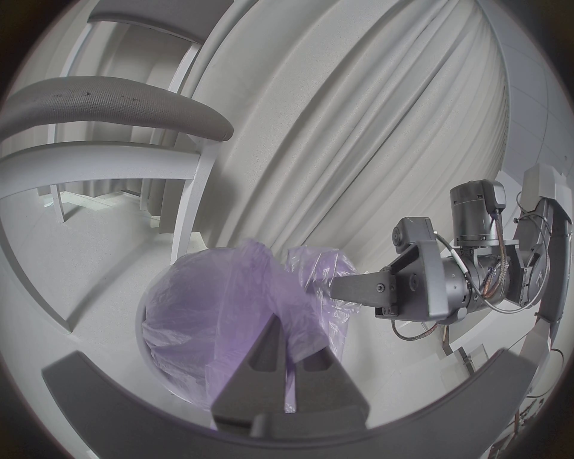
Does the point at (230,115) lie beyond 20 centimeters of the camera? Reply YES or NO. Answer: YES
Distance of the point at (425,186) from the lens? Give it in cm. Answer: 61.8 centimeters.
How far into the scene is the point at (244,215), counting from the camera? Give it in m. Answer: About 0.509 meters.
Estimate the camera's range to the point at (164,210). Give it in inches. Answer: Estimated at 15.9 inches.
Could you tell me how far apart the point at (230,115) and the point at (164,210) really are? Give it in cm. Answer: roughly 34.2 centimeters
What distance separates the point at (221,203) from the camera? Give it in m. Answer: 0.463 meters, roughly.
